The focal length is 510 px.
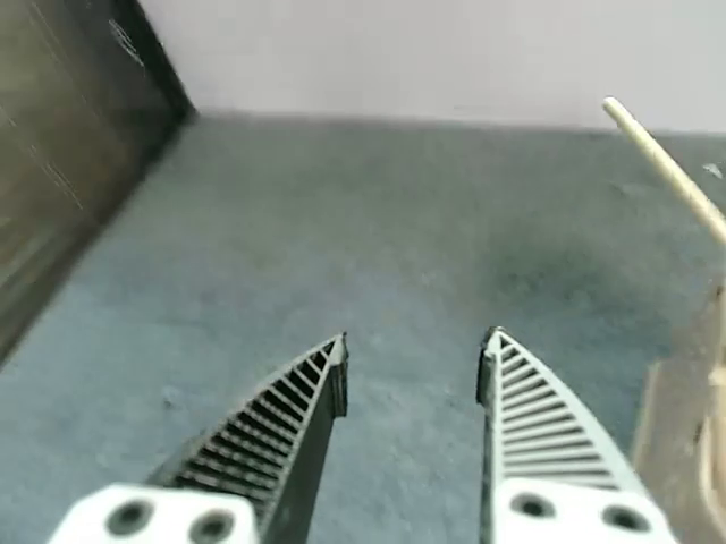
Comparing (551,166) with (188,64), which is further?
(188,64)

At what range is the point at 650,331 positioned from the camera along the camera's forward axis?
350mm

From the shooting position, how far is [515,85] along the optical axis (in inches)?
18.55

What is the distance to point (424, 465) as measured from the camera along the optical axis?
32.8 centimetres

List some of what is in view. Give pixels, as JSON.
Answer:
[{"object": "basket wall", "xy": [681, 435]}]

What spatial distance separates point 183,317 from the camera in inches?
16.87

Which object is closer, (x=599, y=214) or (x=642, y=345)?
(x=642, y=345)

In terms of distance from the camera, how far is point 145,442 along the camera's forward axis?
372mm

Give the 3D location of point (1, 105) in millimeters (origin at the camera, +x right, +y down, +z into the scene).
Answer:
(-314, -145, 445)

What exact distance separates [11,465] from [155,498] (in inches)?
15.64

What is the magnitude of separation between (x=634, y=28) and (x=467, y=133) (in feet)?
0.506

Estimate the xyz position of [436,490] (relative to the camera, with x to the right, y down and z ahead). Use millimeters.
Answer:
(46, 136, 319)

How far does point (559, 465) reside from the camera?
8.3 cm

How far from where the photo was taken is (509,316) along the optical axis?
37.5cm

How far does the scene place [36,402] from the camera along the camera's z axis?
15.97 inches

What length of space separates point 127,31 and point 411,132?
0.308 meters

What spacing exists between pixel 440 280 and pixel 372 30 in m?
0.237

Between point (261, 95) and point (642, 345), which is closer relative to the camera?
point (642, 345)
